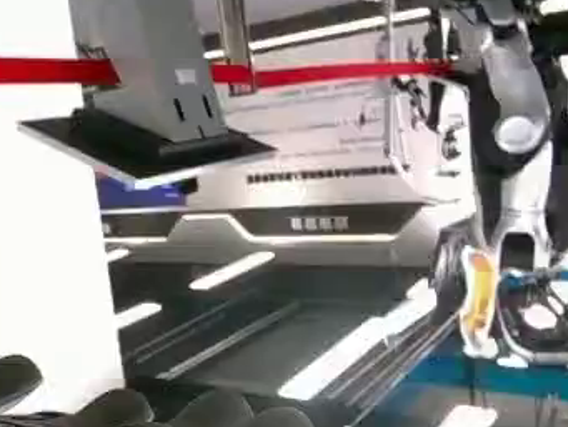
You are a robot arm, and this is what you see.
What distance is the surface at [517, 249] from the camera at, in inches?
73.1
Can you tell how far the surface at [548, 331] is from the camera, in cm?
211.0
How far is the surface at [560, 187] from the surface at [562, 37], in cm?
35.2
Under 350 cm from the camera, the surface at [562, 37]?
Yes.
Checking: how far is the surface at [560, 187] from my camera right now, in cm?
187.9
